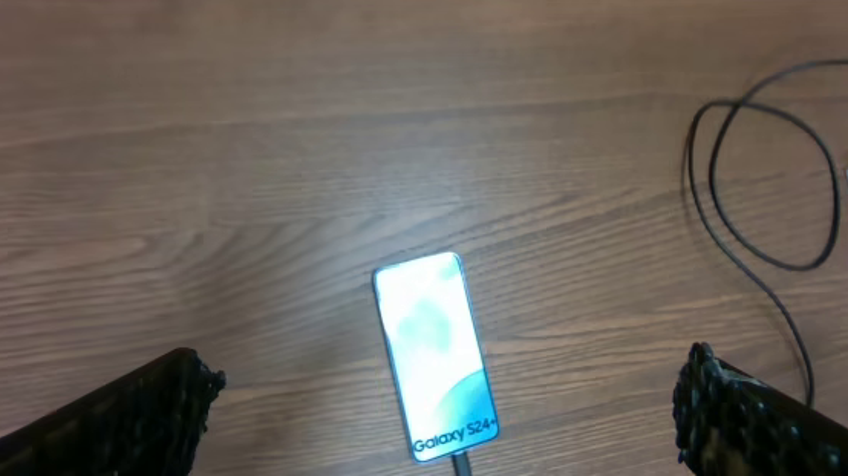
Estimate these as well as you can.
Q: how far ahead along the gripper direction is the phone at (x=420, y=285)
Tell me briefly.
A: Something like 27.4 cm.
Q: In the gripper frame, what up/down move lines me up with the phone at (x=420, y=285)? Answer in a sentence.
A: Move 17.5 cm down.
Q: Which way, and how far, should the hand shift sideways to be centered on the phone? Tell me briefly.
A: About 2.4 cm to the left, I think.
